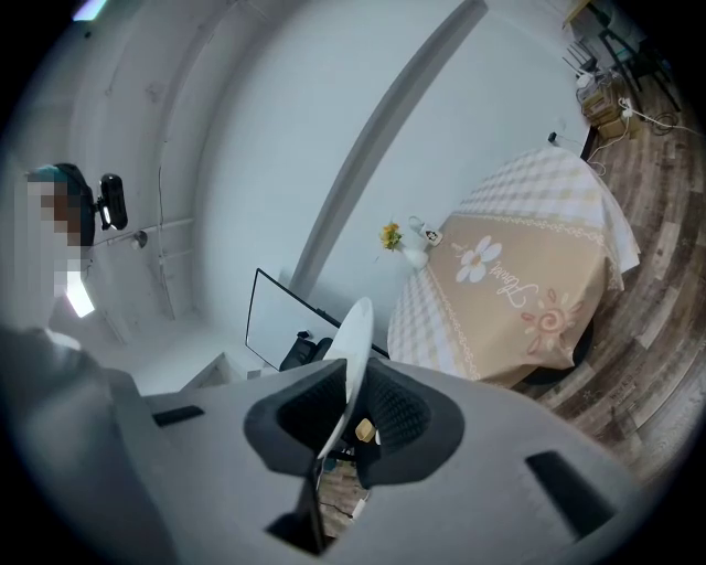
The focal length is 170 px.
I'd like the distance from the camera to pixel (405, 295).
[1] 2022 mm
[2] 889 mm
[3] 1341 mm
Answer: [2]
What depth does the camera see pixel (226, 158) at?
[1] 951 mm
[2] 1423 mm
[3] 2130 mm
[4] 3189 mm
Answer: [1]
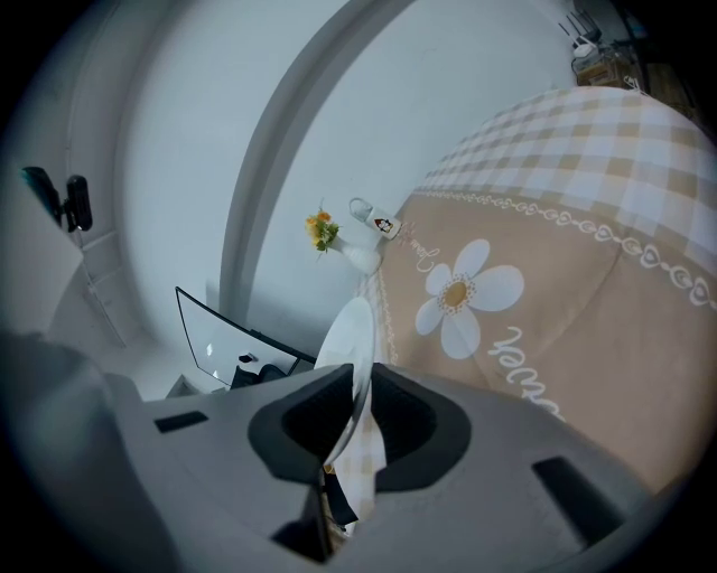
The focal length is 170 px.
I'd like the distance from the camera to pixel (226, 175).
[1] 162 mm
[2] 549 mm
[3] 1009 mm
[4] 298 mm
Answer: [2]
What depth does the camera see pixel (424, 365) at?
[1] 812 mm
[2] 416 mm
[3] 1582 mm
[4] 214 mm
Answer: [4]
